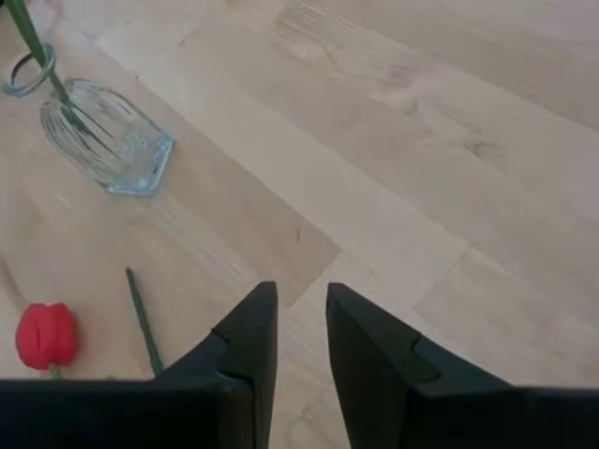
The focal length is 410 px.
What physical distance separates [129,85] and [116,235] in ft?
0.49

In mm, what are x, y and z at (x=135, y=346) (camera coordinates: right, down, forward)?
(-106, 79, 251)

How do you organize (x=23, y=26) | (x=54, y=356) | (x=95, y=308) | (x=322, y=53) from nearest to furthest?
(x=23, y=26), (x=54, y=356), (x=95, y=308), (x=322, y=53)

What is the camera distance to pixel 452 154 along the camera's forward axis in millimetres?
250

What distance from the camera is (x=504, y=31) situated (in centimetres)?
27.5

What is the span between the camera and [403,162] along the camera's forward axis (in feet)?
0.84

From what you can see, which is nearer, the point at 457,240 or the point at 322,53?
the point at 457,240

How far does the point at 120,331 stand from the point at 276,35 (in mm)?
257

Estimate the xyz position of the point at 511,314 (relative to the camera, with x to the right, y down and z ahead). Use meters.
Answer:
(0.104, 0.045, 0.208)

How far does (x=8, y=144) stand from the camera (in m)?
0.37

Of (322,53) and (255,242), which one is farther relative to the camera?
(322,53)

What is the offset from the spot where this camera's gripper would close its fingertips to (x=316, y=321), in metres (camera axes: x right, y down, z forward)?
(0.008, 0.036, 0.121)

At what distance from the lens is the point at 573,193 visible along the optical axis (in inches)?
8.81

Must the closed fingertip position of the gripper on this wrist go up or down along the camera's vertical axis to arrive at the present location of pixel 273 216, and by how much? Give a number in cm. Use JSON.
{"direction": "up", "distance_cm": 2.4}

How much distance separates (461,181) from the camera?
0.793ft

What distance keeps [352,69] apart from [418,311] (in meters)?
0.18

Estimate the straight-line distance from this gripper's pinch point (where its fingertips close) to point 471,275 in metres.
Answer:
0.14

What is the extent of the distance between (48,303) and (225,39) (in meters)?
0.26

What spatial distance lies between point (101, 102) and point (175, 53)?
0.429ft

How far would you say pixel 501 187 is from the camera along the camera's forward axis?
9.24 inches

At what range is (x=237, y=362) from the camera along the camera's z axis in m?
0.06

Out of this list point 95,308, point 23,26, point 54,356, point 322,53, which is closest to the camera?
point 23,26

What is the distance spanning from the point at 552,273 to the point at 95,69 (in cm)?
40.5

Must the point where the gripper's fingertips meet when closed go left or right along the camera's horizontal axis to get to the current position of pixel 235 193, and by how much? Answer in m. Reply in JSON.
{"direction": "left", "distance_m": 0.046}

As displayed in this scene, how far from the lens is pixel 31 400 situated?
0.106 feet

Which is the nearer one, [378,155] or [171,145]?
[378,155]

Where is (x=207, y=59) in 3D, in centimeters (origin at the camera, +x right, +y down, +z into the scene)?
(-7.9, -14.2, 34.0)
